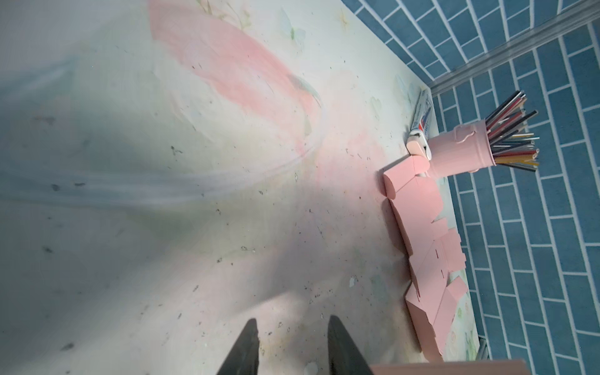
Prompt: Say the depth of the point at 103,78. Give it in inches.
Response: ~5.1 inches

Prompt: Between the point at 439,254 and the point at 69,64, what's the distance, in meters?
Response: ~0.609 meters

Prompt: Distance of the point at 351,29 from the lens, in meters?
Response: ~0.359 meters

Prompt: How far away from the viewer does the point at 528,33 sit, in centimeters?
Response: ~52.9 centimeters

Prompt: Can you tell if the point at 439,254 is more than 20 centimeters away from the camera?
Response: yep

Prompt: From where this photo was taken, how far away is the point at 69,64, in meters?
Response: ~0.122 meters

